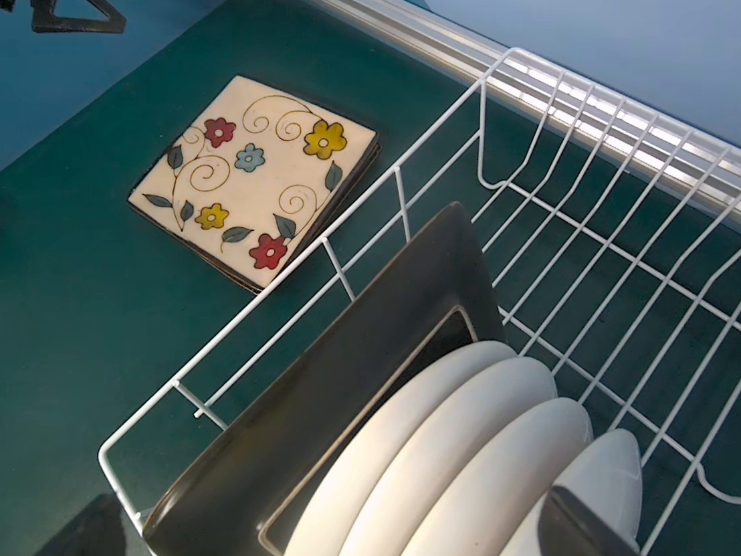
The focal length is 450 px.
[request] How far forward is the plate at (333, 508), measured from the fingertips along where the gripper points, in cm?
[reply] 6.8
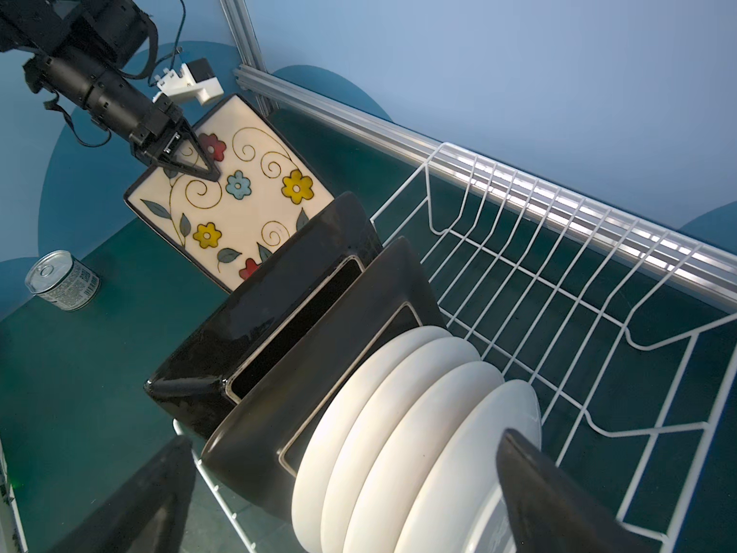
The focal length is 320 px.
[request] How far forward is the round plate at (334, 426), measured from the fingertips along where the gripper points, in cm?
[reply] 8.4
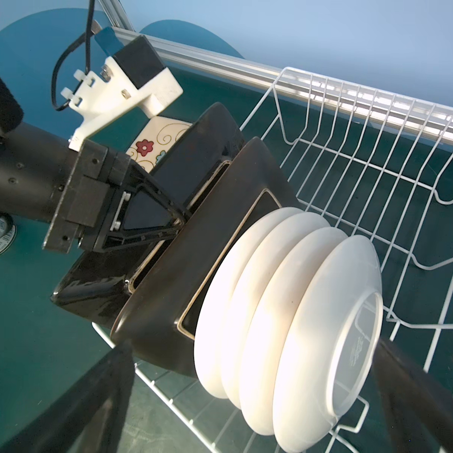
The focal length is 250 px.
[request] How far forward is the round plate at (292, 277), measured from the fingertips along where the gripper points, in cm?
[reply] 9.7
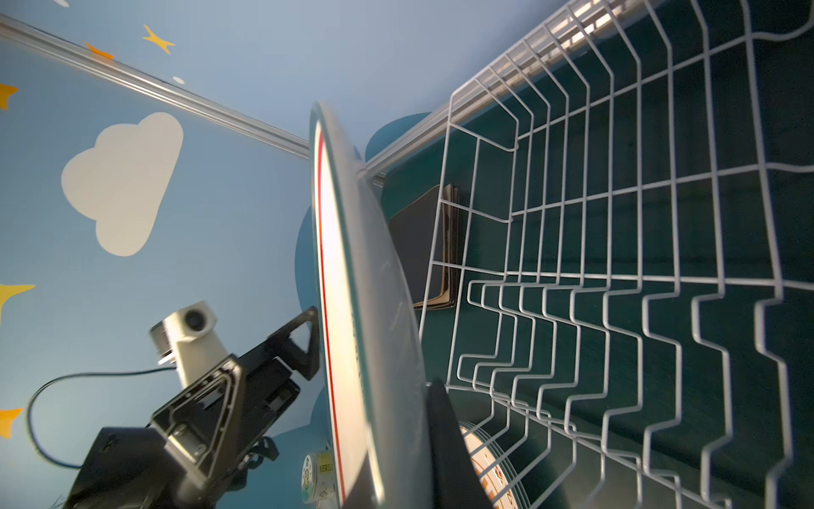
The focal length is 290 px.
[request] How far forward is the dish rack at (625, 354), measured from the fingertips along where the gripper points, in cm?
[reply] 12.8
